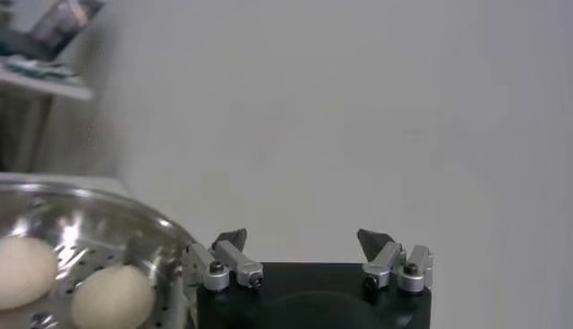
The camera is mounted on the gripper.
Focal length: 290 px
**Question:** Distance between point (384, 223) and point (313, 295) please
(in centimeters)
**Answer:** 29.5 centimeters

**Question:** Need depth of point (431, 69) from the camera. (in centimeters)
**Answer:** 38.5 centimeters

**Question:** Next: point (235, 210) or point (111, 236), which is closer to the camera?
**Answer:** point (111, 236)

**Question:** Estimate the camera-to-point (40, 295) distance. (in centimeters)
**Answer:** 28.7 centimeters

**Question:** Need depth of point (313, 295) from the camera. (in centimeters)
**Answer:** 13.5 centimeters

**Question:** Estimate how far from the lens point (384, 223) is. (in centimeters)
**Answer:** 40.4 centimeters

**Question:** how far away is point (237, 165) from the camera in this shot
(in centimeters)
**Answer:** 59.1 centimeters

